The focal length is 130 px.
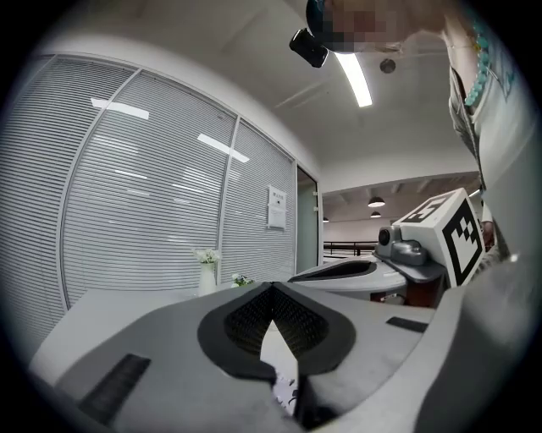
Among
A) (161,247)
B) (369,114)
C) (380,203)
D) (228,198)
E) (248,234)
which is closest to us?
(161,247)

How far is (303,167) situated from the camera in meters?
2.220

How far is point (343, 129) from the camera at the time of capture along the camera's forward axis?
8.143 ft

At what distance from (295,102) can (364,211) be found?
463.4cm

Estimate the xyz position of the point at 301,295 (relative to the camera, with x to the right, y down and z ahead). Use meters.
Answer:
(0.020, 0.054, 0.079)

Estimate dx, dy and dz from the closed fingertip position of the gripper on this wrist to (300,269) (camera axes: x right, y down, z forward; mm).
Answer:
(588, 1041, 2412)

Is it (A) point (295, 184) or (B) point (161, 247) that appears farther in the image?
(A) point (295, 184)

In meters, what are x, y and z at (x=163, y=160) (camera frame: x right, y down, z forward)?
(-0.761, -0.400, 0.693)

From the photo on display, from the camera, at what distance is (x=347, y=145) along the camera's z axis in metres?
2.484

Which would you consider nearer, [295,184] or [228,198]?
[228,198]

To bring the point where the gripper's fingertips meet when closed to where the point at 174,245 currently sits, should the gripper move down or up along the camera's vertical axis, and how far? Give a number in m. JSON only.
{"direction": "down", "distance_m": 0.141}

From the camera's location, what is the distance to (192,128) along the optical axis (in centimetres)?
85.1

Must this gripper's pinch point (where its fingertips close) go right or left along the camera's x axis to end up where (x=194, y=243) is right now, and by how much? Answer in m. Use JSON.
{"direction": "left", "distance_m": 0.572}

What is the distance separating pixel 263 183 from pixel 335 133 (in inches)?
105.58

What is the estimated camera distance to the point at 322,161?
2856mm

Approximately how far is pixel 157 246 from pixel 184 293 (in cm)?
34.9

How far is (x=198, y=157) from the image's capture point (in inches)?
35.40

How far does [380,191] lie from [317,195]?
3.167 meters

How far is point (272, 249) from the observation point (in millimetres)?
1448

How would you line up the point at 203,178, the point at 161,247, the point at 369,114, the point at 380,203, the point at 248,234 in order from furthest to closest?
the point at 380,203 > the point at 369,114 > the point at 248,234 > the point at 203,178 > the point at 161,247

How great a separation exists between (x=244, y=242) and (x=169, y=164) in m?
0.889

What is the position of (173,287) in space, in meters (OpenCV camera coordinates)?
(-0.670, 0.479, 0.679)

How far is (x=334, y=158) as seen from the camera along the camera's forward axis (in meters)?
2.661

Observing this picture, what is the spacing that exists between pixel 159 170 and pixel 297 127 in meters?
2.560

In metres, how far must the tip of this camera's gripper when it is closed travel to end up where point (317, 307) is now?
0.052

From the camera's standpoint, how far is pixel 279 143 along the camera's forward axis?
1.677 m
